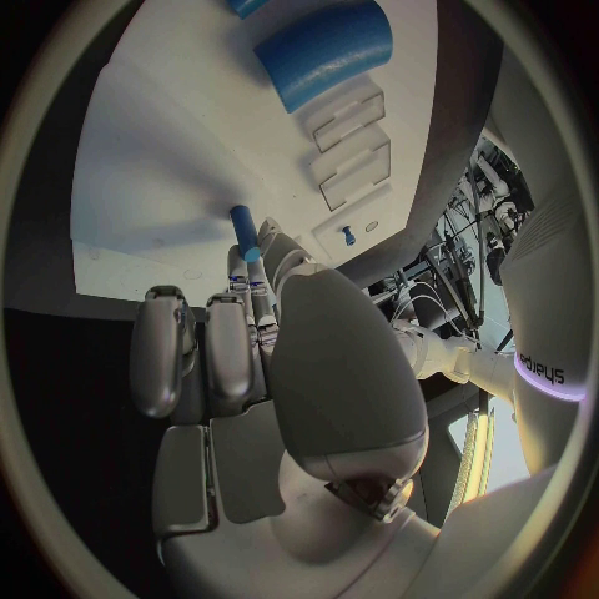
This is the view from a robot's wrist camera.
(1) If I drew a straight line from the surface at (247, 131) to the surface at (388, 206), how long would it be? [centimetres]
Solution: About 20.7 centimetres apart.
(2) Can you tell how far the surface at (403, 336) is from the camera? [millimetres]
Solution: Close to 324 millimetres.
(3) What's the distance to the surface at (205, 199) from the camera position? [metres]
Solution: Roughly 0.115 metres.
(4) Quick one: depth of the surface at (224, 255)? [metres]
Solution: Around 0.187 metres.
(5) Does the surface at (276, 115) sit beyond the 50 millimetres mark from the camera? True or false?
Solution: true
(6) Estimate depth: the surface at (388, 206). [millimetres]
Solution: It's about 208 millimetres away.
